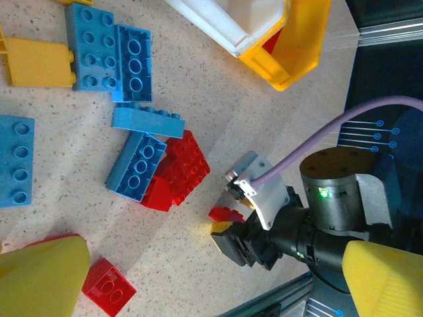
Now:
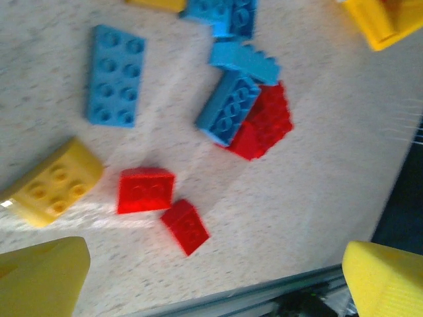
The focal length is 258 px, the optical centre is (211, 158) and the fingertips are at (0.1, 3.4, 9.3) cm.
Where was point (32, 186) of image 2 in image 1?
out of view
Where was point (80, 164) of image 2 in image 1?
out of view
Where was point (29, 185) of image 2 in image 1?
out of view
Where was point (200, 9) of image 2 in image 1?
[90, 84]
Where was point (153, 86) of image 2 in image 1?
[52, 156]
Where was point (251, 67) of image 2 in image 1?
[152, 126]
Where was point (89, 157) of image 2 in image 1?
out of view
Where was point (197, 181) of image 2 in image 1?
[117, 237]
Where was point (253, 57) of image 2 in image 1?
[153, 117]
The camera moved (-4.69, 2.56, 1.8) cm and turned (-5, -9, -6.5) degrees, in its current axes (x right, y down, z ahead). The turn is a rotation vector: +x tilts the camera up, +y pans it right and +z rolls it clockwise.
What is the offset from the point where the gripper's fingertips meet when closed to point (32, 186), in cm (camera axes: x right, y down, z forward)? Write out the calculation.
Same point in image 1: out of view, so can't triangulate
Depth ≈ 16.1 cm
Right of the camera = (x - centre x) · depth / focal length = (32 - 211) · 16.1 / 258 = -11.2 cm
Down from the camera = (y - centre y) · depth / focal length = (186 - 158) · 16.1 / 258 = 1.7 cm
Offset = (right, down, depth) - fingertips = (-11.2, 1.7, 16.1) - (0.1, 3.4, 9.3) = (-11.3, -1.7, 6.8) cm
Between the fingers? no
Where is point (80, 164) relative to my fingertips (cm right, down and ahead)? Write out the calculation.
Same point in image 1: out of view, so can't triangulate
Depth ≈ 17.7 cm
Right of the camera = (x - centre x) · depth / focal length = (80 - 211) · 17.7 / 258 = -9.0 cm
Down from the camera = (y - centre y) · depth / focal length = (164 - 158) · 17.7 / 258 = 0.4 cm
Offset = (right, down, depth) - fingertips = (-9.0, 0.4, 17.7) - (0.1, 3.4, 9.3) = (-9.1, -3.0, 8.4) cm
Between the fingers? no
